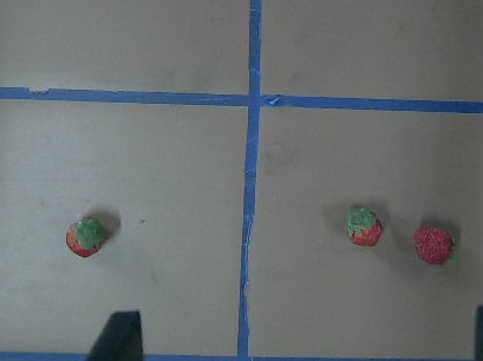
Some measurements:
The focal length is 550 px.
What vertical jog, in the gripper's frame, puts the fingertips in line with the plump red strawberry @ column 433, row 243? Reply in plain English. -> Move 7.5 centimeters down.
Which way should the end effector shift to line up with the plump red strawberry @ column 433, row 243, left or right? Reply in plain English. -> Going by the photo, right.
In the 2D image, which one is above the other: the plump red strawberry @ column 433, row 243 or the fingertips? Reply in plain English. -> In the 2D image, the plump red strawberry @ column 433, row 243 is above the fingertips.
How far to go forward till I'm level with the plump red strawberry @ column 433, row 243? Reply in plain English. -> About 30.0 centimeters along the axis.
